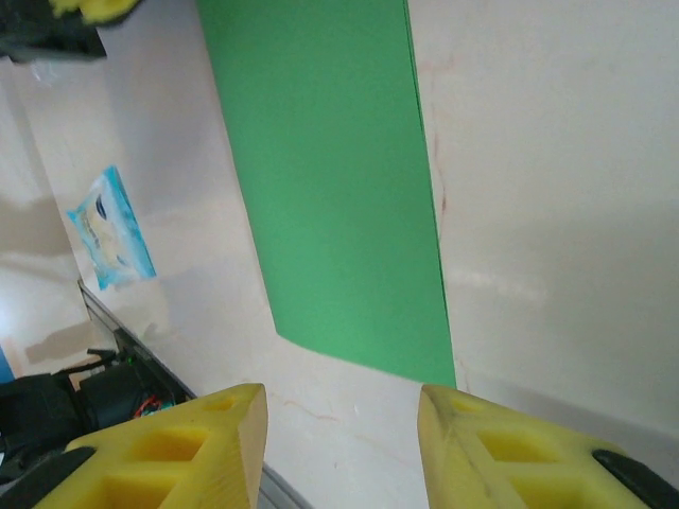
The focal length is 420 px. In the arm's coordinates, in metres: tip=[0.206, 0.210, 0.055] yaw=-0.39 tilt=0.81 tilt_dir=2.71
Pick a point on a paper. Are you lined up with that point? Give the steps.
Paper: pixel (330, 180)
Where the gripper would land, going straight down: (456, 324)
Error right in the image: about -0.053 m
Error up in the image: about 0.032 m
Image right, in the arm's axes = (cos(yaw), sin(yaw)) = (cos(-0.39), sin(-0.39)) = (0.925, -0.380)
Image up, in the arm's axes = (-sin(yaw), cos(yaw)) = (0.380, 0.925)
Move = error right * image right + error up * image up = -0.053 * (0.925, -0.380) + 0.032 * (0.380, 0.925) = (-0.037, 0.050) m
Goal = tip + move = (0.206, 0.210) + (-0.037, 0.050) = (0.169, 0.260) m
Length of the move = sqrt((-0.037)^2 + 0.050^2) = 0.062 m
Lined up (within 0.02 m)? 0.062 >= 0.02, so no
